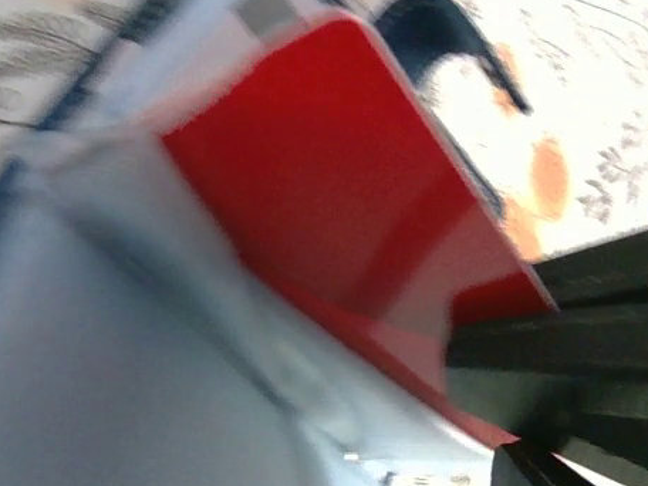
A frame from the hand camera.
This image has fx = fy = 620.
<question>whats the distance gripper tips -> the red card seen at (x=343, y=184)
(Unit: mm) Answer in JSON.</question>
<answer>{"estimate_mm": 50}</answer>
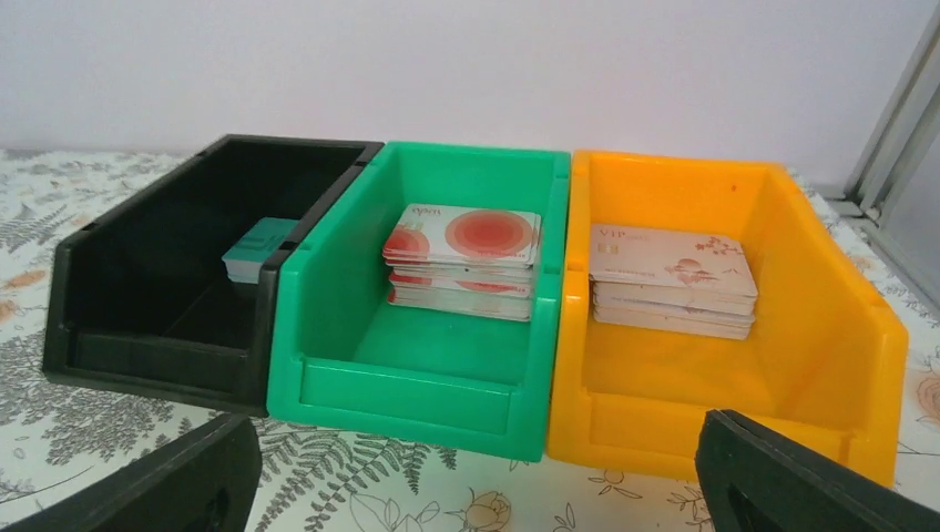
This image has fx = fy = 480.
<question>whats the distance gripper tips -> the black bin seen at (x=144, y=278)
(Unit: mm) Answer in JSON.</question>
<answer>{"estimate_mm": 260}</answer>
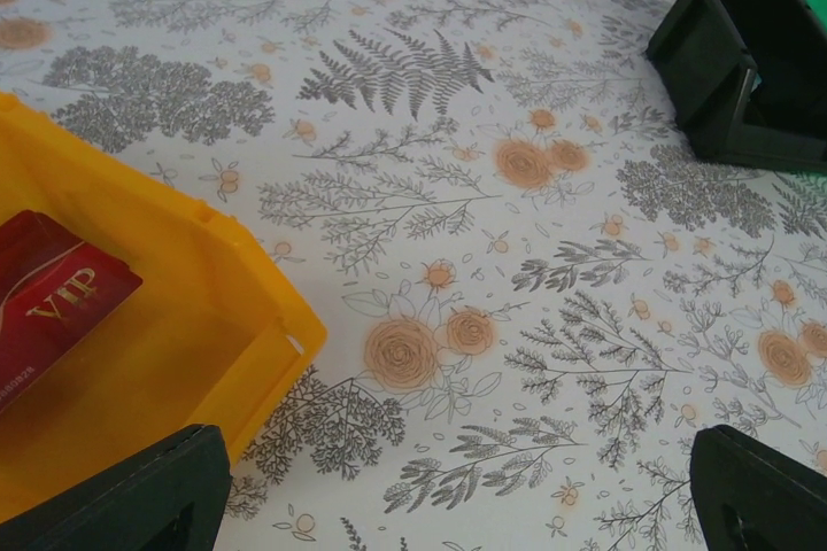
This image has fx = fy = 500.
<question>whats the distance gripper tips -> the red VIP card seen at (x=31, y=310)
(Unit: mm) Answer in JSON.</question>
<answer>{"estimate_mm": 215}</answer>
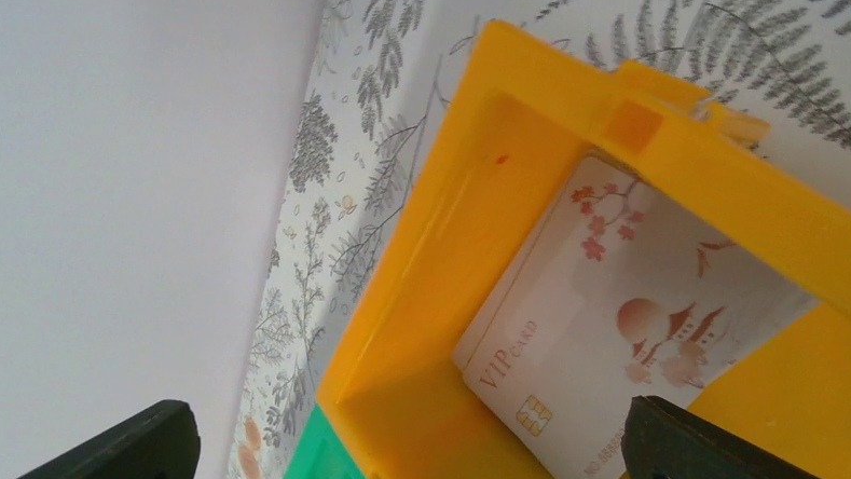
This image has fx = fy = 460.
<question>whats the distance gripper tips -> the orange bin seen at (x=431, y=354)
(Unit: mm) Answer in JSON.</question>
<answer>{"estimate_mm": 57}</answer>
